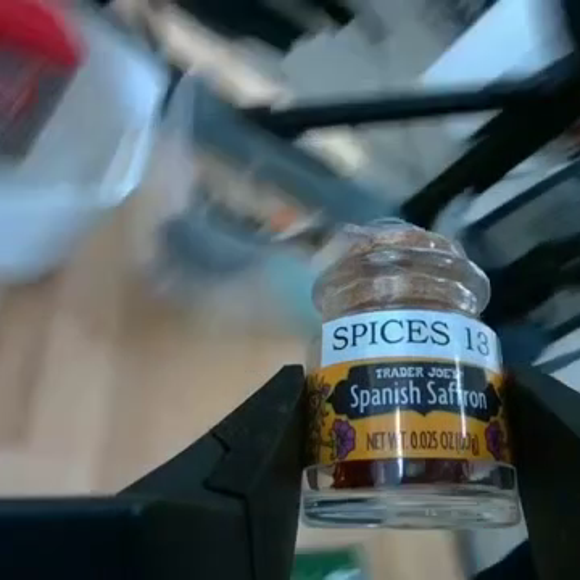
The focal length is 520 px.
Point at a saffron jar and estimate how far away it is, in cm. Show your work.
Position in the image: (403, 387)
Edge pixels: (308, 373), (501, 373)
Apparent size = 501 - 308 = 193 px
Physical size ≈ 3.5 cm
Depth = focal length * physical size / apparent size = 520 * 3.5 / 193 = 9.4 cm
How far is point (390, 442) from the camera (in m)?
0.082
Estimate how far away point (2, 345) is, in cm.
24.0
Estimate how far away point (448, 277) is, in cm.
10.0
